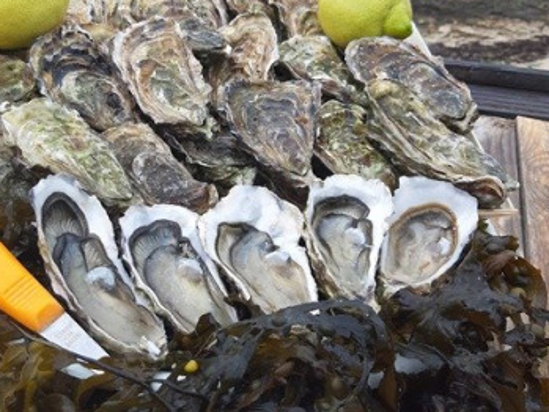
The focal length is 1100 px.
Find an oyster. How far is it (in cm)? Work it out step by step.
Position in the image: (92, 269)
Opposite edges: (43, 180), (145, 357)
Size in pixels = sqrt((145 - 43)^2 + (357 - 180)^2) = 204 px
True size: about 11.3 cm
Distance from the camera = focal length * true size / size in pixels = 1100 * 11.3 / 204 = 60.9 cm
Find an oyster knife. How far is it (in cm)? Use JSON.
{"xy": [7, 285], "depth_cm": 58.0}
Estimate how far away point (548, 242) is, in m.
0.77
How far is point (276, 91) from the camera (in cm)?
73.2
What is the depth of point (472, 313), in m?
0.56
